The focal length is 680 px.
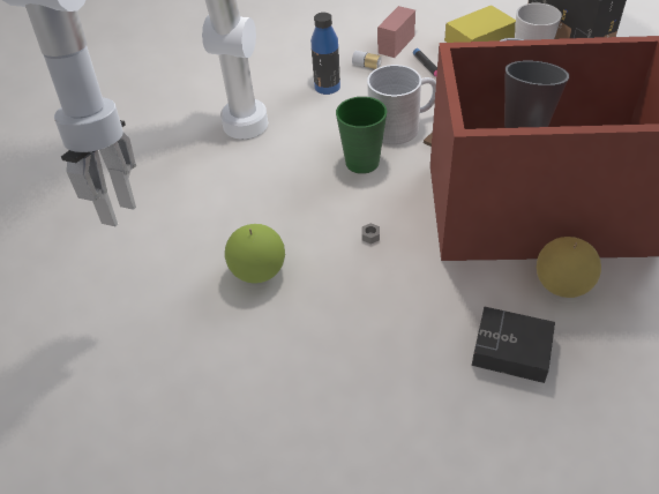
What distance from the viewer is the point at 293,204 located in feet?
3.395

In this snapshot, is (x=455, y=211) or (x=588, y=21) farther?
(x=588, y=21)

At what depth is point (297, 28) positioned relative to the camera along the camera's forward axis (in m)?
1.378

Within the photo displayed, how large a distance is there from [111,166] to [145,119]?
433 mm

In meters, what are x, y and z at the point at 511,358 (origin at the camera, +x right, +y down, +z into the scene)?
(0.216, 0.132, 0.799)

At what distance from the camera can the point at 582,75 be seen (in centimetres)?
93.2

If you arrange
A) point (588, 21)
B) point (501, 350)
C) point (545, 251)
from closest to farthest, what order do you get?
point (501, 350) → point (545, 251) → point (588, 21)

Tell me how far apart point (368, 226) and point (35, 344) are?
0.476 metres

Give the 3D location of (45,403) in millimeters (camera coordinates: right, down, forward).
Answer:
(-345, 190, 827)

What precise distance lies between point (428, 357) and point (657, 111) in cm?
45.0

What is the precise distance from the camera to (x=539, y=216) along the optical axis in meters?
0.874

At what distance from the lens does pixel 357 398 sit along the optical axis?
0.807 m

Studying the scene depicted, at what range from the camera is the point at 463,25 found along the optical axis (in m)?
1.277

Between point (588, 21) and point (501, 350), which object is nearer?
point (501, 350)

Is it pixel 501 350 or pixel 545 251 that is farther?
pixel 545 251

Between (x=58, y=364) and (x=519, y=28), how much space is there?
2.946ft

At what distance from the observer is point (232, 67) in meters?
1.057

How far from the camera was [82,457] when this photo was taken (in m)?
0.776

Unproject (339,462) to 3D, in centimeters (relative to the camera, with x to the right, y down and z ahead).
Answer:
(1.2, 24.0, 75.6)

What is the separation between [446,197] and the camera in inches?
34.28

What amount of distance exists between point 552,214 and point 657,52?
10.31 inches

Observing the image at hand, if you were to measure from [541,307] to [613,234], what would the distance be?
13.9 centimetres

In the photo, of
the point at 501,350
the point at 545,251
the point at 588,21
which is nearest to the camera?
the point at 501,350
